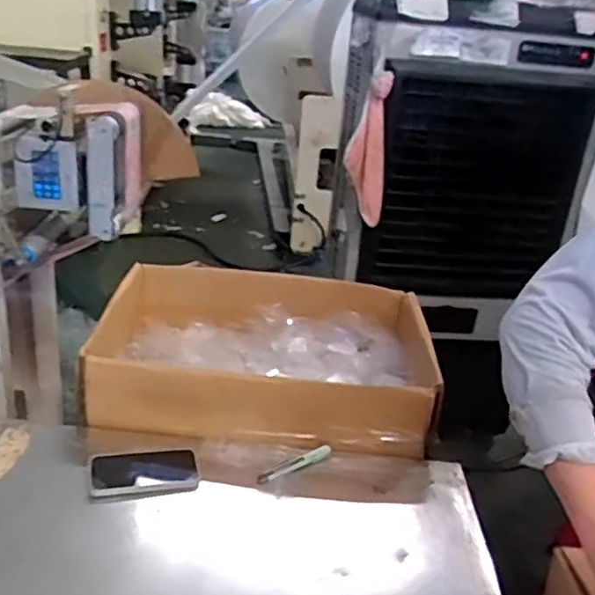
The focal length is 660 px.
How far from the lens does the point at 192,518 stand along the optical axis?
88.0cm

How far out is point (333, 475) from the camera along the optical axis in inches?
39.41

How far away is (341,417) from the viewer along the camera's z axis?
3.364ft

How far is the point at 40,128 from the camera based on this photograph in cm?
127.5

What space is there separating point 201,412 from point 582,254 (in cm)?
60.3

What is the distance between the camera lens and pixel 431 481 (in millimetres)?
991

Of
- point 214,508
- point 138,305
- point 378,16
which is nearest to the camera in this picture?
point 214,508

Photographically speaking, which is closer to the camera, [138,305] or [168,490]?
[168,490]

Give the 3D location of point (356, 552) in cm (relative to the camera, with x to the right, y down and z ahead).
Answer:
(7.9, 34.0, 88.2)

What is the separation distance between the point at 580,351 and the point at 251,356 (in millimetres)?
701

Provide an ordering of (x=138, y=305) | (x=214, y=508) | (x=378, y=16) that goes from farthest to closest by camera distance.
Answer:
(x=378, y=16) > (x=138, y=305) > (x=214, y=508)

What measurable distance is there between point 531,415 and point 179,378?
1.768ft

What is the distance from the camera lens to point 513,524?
72.08 inches

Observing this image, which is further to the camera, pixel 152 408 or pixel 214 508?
pixel 152 408

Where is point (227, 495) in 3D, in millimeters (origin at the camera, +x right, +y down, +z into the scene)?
(-97, 276, 918)

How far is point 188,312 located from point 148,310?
3.29 inches

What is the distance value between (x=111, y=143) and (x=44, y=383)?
86.5cm

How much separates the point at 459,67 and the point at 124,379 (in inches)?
52.42

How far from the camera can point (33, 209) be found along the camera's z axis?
4.490ft

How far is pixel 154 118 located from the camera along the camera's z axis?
5.167 feet

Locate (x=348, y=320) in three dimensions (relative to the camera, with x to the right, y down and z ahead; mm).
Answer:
(103, 48, 1351)

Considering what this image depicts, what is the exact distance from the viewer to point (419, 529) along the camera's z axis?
0.904 m

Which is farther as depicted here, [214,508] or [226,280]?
[226,280]
